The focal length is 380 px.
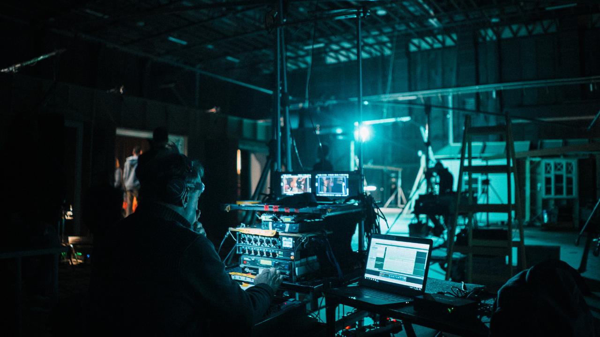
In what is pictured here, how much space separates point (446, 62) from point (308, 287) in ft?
43.5

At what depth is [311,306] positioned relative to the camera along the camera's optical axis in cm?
220

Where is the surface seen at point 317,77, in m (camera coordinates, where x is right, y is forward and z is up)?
(0.72, 15.56, 3.70)

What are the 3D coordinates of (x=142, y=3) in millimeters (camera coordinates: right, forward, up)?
(-3747, 9070, 3925)

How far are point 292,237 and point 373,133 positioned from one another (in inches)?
512

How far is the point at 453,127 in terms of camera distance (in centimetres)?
1342

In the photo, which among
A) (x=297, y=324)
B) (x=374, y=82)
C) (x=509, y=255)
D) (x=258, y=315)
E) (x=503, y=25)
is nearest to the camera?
(x=258, y=315)

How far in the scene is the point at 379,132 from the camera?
15016 millimetres

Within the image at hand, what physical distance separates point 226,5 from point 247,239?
7.87ft

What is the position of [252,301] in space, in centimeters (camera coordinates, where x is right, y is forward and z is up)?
(-19, 156, -54)

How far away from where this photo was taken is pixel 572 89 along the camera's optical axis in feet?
38.9

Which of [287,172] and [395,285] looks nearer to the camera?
[395,285]

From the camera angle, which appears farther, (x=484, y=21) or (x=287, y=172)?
(x=484, y=21)

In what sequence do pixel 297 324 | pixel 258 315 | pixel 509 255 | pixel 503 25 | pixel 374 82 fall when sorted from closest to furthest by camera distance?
pixel 258 315 < pixel 297 324 < pixel 509 255 < pixel 503 25 < pixel 374 82

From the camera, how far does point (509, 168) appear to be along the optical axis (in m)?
3.16

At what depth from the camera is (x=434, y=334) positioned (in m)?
3.11

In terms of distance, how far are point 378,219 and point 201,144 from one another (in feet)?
25.0

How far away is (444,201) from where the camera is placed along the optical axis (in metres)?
5.75

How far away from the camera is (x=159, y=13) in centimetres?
429

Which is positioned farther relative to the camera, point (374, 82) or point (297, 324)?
point (374, 82)

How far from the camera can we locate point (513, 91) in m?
12.7

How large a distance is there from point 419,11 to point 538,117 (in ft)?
16.5

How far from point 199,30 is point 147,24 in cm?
144
